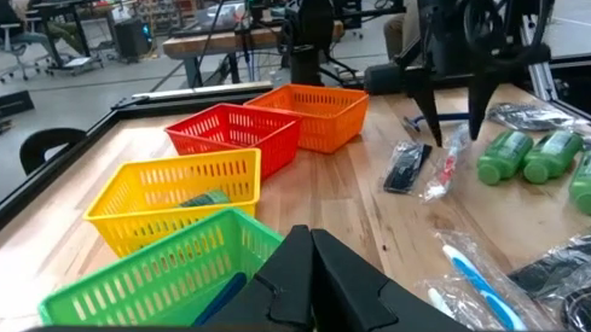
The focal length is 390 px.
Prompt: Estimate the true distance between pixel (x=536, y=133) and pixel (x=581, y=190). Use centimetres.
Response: 20.0

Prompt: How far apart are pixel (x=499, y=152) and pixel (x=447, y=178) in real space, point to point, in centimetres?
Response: 6.4

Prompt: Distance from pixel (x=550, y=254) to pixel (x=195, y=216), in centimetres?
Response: 32.1

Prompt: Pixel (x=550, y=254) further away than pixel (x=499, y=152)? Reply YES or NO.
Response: NO

